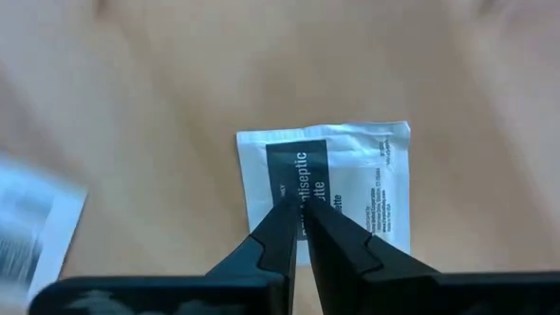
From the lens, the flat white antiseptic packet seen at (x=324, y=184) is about 94 millimeters away.
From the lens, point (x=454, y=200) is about 95 millimeters away.
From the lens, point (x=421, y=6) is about 82 millimeters away.
